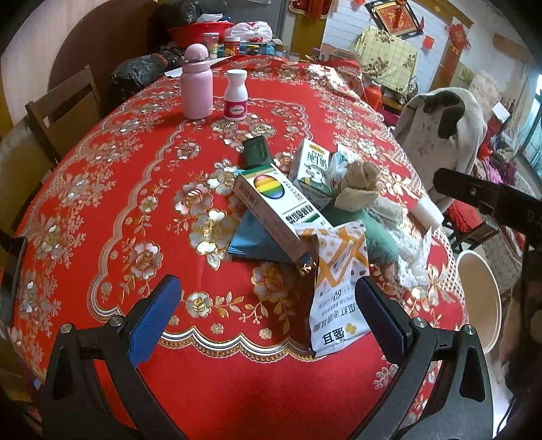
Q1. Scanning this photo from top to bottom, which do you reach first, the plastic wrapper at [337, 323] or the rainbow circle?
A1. The rainbow circle.

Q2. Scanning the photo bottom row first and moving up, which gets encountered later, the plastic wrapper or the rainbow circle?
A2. The rainbow circle.

